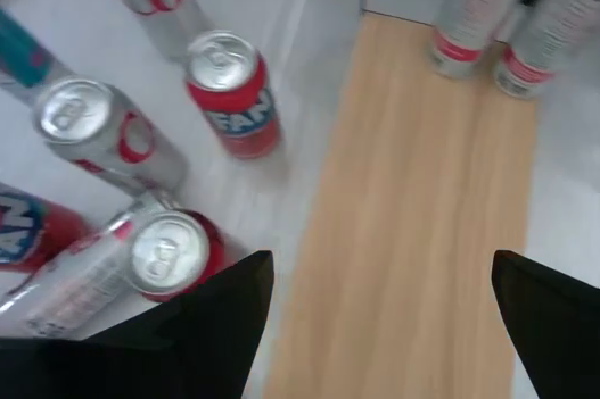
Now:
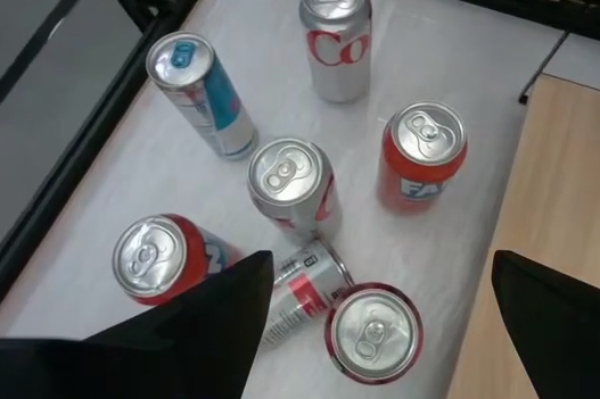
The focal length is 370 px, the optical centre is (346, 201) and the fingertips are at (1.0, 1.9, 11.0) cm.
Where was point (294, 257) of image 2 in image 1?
[123, 208]
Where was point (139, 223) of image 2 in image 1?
out of view
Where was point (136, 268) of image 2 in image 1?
out of view
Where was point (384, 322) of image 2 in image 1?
[175, 241]
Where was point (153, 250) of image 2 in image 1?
out of view
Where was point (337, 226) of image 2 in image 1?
[181, 177]
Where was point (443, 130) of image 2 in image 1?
[234, 57]
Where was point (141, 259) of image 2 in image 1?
out of view
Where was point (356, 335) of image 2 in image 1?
[149, 258]
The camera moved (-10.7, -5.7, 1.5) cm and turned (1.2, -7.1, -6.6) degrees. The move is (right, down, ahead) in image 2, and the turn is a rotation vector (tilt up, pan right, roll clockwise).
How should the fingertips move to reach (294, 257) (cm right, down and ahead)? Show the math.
Match in image 1: (123, 208)
Lens distortion: small
With the camera's turn undone = (123, 208) rotated by (-1.2, 7.1, 6.6) degrees = (182, 194)
Shift in x = 182 − 294 = -112 px
Pixels from centre = 182 − 346 = -164 px
Depth = (focal length × move right − pixels from centre × move ahead) ÷ shift = (370 × (-10.7) − (-164) × 1.5) ÷ (-112) = (-3959 − (-246)) ÷ (-112) = -3713 ÷ (-112) = 33.2 cm
Right of the camera = (x − centre x) × depth ÷ focal length = (294 − 346) × 33.2 ÷ 370 = -4.7 cm
Down from the camera = (y − centre y) × depth ÷ focal length = (257 − 201) × 33.2 ÷ 370 = 5.0 cm
From the fingertips = (right, down, depth) − fingertips = (-4.7, 5.0, 33.2) − (1.0, 1.9, 11.0) = (-5.7, 3.1, 22.2) cm
Between the fingers? no
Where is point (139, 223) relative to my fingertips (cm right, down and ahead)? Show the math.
Match in image 1: out of view, so can't triangulate
Estimated depth ≈ 25.7 cm
Right of the camera = (x − centre x) × depth ÷ focal length = (139 − 346) × 25.7 ÷ 370 = -14.4 cm
Down from the camera = (y − centre y) × depth ÷ focal length = (223 − 201) × 25.7 ÷ 370 = 1.5 cm
From the fingertips = (right, down, depth) − fingertips = (-14.4, 1.5, 25.7) − (1.0, 1.9, 11.0) = (-15.4, -0.4, 14.7) cm
Between the fingers? no
